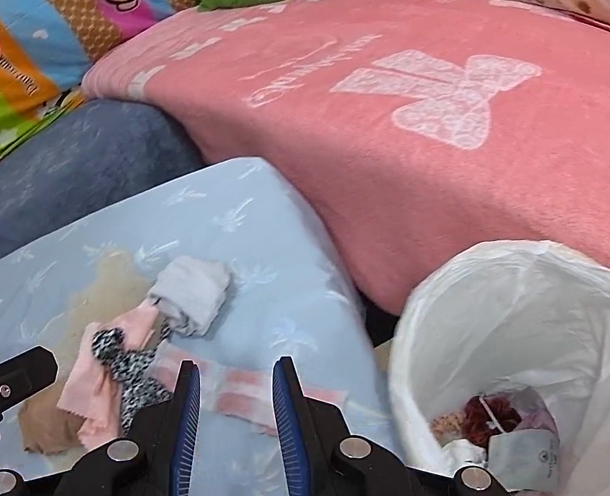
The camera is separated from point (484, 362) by 38.6 centimeters.
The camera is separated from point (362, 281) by 51.4 centimeters.
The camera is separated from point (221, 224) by 41.0 centimeters.
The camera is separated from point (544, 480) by 30.9 centimeters.
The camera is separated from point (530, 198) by 30.3 centimeters.
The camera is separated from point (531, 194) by 30.4 centimeters.
